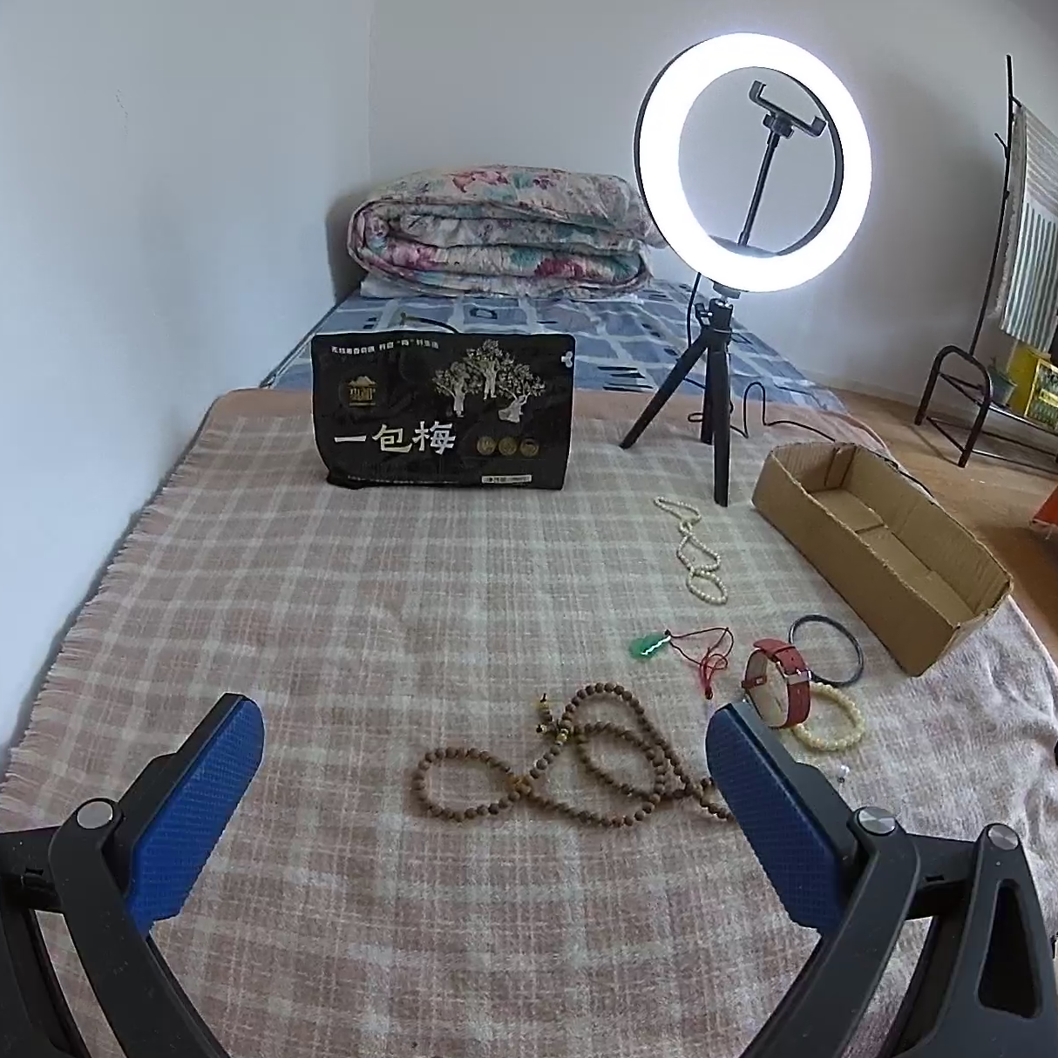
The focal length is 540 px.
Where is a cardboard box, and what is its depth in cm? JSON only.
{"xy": [929, 572], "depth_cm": 41.1}
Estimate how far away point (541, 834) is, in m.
0.260
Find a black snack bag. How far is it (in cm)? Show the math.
Position in the image: (406, 407)
Edge pixels: (313, 406), (571, 410)
Size in the image = √((571 − 313)² + (410 − 406)²) = 258 px
Real size ≈ 23.4 cm
Distance = focal length × real size ÷ size in the image = 540 × 23.4 ÷ 258 = 49.0 cm
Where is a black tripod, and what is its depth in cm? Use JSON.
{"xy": [716, 320], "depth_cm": 45.3}
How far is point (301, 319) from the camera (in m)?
0.948
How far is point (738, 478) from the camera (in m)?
0.544
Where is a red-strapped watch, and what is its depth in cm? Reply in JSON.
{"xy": [769, 651], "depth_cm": 29.7}
